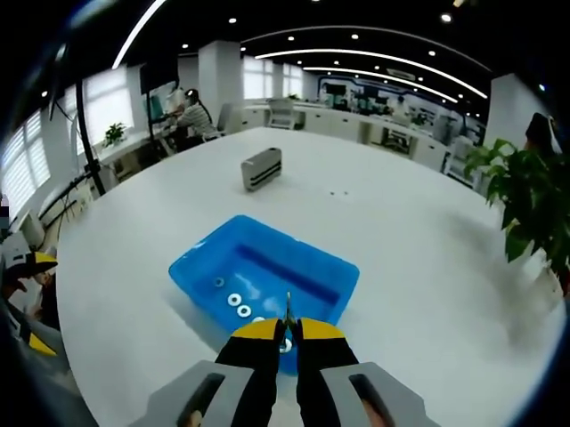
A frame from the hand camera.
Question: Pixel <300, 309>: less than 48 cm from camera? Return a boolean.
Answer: true

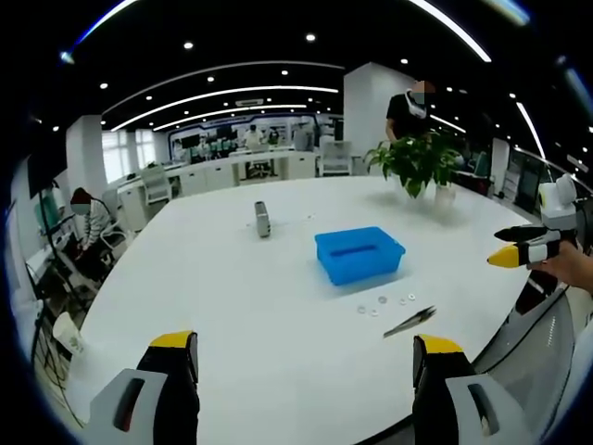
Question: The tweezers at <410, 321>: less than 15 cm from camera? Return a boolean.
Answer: false

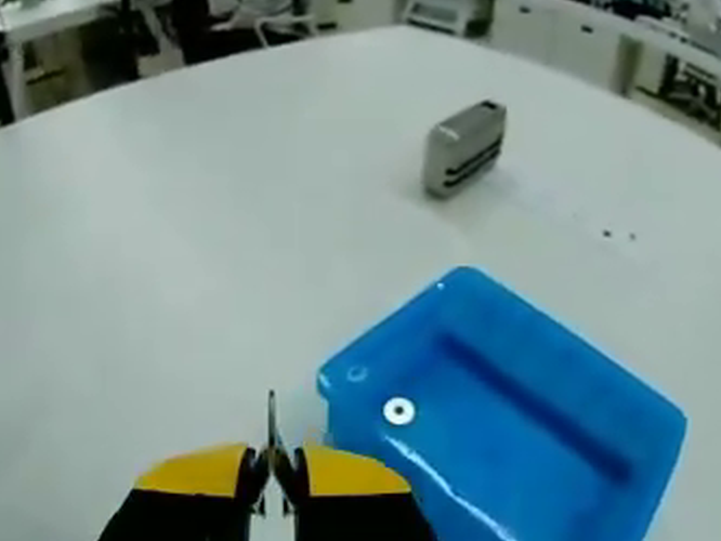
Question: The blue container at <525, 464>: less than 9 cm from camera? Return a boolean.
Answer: false

